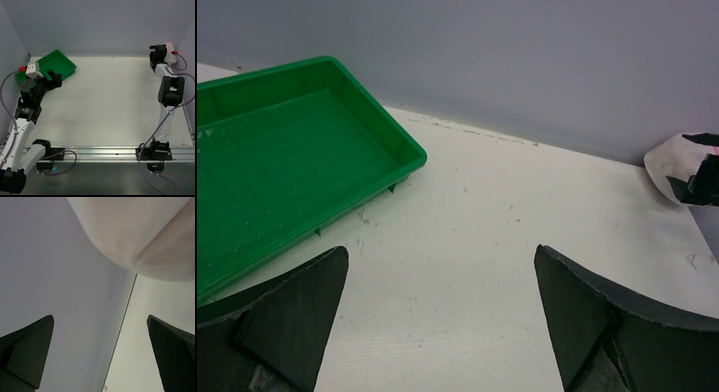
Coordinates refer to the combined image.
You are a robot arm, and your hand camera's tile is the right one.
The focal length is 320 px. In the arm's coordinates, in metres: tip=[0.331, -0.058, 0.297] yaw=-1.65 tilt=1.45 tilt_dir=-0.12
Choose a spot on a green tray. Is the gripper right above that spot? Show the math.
Green tray: pixel (270, 163)
Going straight down, the gripper lands at: (367, 350)
Error right in the picture ≈ -0.171 m
Error up in the picture ≈ 0.228 m
Picture right, in the arm's axes = (cos(yaw), sin(yaw)) = (cos(-1.65), sin(-1.65)) = (-0.079, -0.997)
Picture up, in the arm's axes = (-sin(yaw), cos(yaw)) = (0.997, -0.079)
Move = error right × picture right + error up × picture up = -0.171 × (-0.079, -0.997) + 0.228 × (0.997, -0.079) = (0.241, 0.152) m
Goal = tip + move = (0.331, -0.058) + (0.241, 0.152) = (0.572, 0.094) m
Length of the move = √(0.241² + 0.152²) = 0.285 m
Lined up (within 0.02 m)? 0.285 ≥ 0.02, so no
